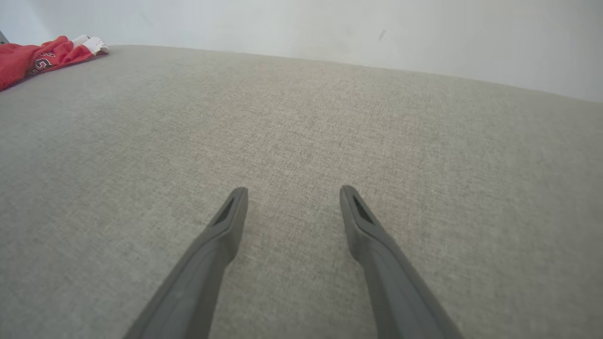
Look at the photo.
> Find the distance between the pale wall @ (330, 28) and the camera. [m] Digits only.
0.402
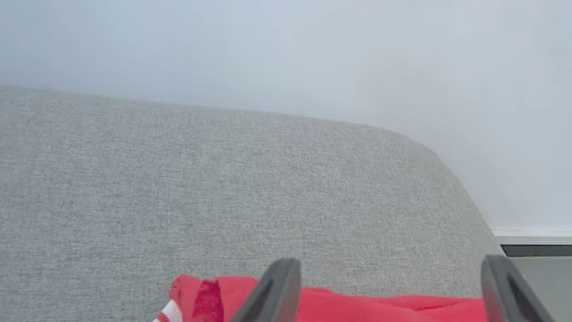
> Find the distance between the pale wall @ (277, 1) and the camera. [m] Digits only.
0.485
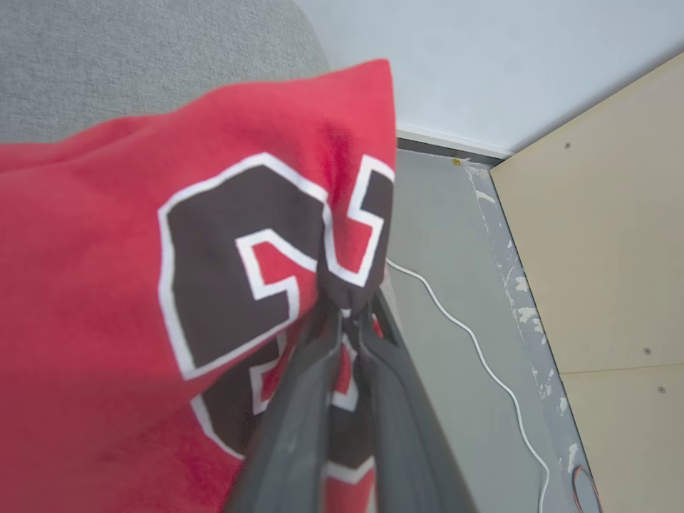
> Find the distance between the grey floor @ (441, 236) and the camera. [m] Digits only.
0.783
